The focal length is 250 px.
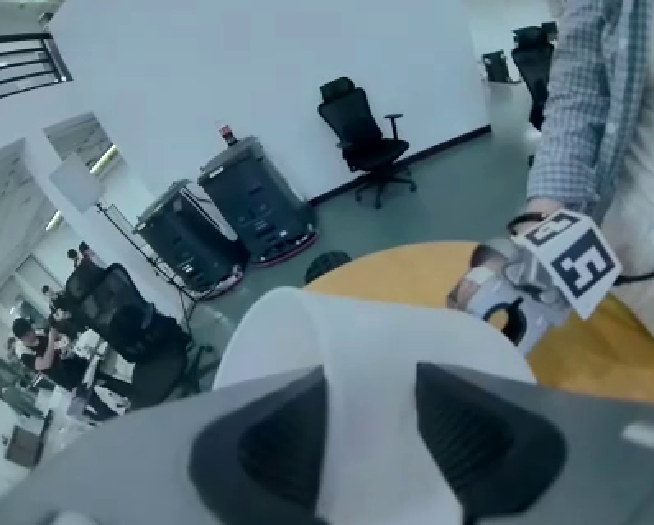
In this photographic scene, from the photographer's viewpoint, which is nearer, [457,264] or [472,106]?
[457,264]

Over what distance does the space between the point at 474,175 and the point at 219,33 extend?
2393 millimetres

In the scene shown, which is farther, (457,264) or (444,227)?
(444,227)

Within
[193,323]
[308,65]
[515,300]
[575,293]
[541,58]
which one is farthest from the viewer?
[193,323]

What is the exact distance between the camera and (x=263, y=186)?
5.931 ft

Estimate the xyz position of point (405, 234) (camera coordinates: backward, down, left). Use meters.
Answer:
(-1.647, -0.193, -0.540)

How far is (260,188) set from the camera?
1801mm

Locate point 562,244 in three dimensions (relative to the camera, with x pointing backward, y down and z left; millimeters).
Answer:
(-163, -13, -210)

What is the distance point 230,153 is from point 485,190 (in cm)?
192.1

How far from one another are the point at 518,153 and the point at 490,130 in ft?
1.922

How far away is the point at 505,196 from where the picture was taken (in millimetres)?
1412

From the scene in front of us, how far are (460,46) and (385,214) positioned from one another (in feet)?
5.640

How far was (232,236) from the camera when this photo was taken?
2.358 m

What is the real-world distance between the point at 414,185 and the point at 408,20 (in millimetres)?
1451

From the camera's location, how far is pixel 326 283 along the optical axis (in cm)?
70.0

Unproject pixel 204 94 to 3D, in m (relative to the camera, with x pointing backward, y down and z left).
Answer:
(-1.778, -1.400, 1.090)

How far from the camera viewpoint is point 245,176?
1.732m

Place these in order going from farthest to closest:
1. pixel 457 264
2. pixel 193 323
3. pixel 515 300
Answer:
pixel 193 323
pixel 457 264
pixel 515 300

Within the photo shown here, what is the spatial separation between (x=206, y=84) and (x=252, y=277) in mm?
1708

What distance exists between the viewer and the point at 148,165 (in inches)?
82.77

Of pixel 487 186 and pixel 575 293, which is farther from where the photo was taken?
pixel 487 186

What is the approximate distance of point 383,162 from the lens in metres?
1.767

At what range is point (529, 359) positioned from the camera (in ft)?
1.056
